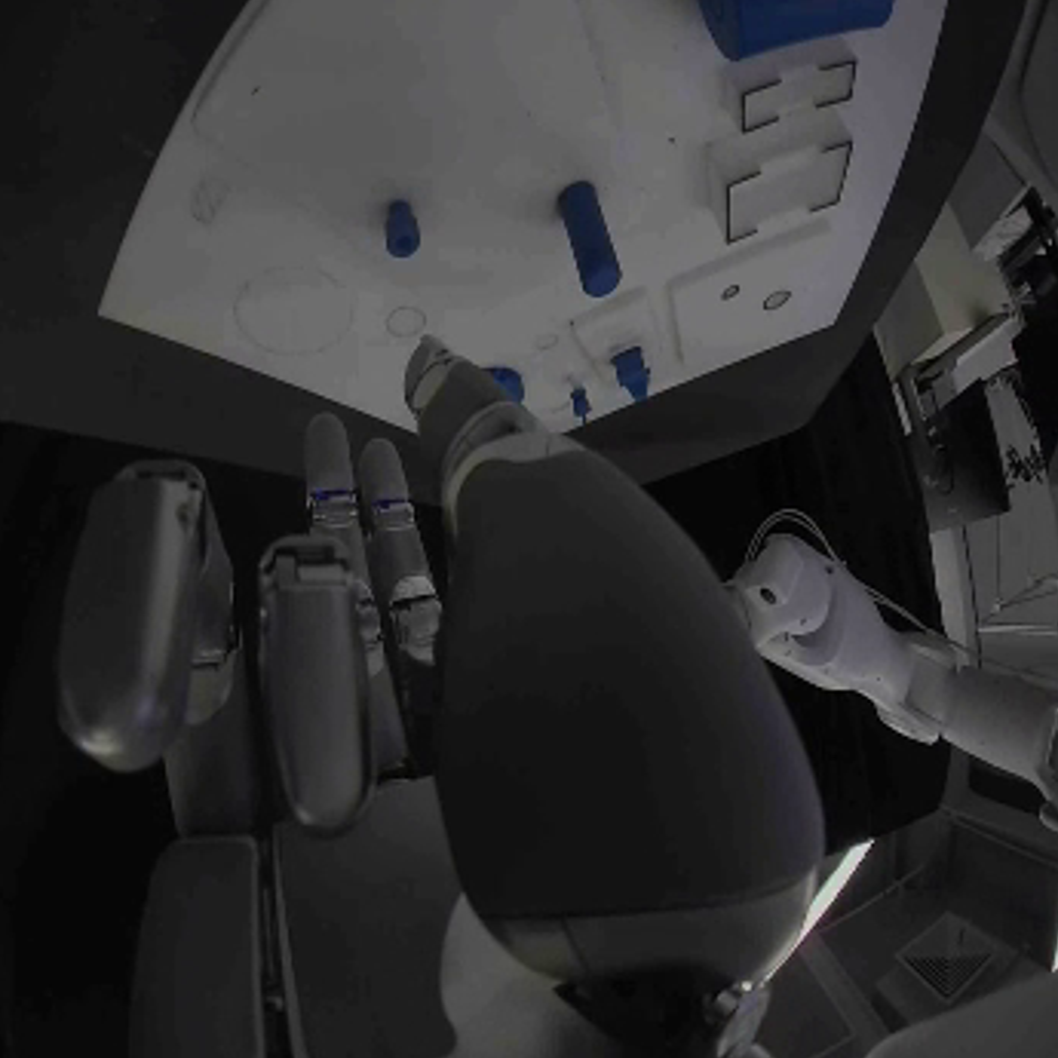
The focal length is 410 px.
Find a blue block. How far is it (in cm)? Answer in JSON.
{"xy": [584, 216], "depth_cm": 13.9}
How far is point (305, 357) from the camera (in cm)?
21.0
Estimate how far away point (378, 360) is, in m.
0.231
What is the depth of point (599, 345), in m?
0.264
